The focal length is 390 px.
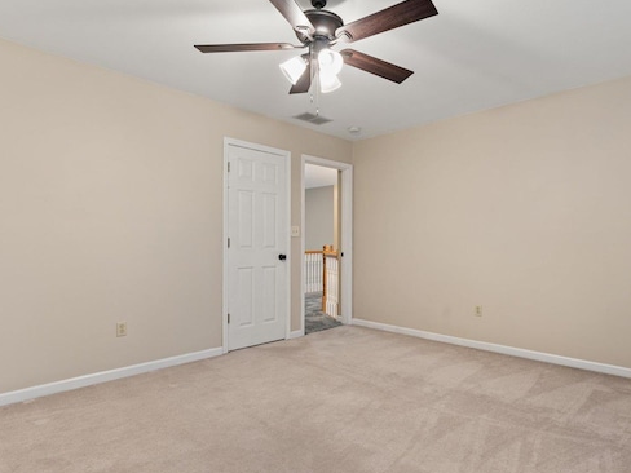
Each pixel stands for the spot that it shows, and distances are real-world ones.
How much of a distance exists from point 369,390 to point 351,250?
2.63 metres

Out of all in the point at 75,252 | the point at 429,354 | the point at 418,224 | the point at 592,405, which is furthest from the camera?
the point at 418,224

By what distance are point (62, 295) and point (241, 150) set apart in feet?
6.88

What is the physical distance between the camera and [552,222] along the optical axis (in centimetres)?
359

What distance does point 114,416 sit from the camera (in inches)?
101

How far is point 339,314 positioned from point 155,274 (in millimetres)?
2787

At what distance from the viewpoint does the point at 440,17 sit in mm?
2439

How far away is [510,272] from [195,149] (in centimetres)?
332

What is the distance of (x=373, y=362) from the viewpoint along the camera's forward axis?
3.64m

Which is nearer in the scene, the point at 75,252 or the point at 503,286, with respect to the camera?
the point at 75,252

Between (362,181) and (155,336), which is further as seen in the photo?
(362,181)

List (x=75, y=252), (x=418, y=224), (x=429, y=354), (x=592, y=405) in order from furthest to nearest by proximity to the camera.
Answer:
(x=418, y=224)
(x=429, y=354)
(x=75, y=252)
(x=592, y=405)

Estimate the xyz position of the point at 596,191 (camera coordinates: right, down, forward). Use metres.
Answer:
(2.45, -0.39, 3.34)

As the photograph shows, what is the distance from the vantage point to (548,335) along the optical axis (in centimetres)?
358

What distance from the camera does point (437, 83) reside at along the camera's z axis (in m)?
3.45

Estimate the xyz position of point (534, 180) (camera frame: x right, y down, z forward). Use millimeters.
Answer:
(2116, -539, 3723)

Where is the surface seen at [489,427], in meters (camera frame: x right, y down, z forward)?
(1.06, 1.17, 2.32)

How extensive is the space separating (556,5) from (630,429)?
8.40ft

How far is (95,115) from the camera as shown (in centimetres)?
327

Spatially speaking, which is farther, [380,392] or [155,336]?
[155,336]

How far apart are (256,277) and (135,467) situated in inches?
96.3

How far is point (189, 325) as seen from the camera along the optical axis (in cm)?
376

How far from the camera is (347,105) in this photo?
13.2 ft
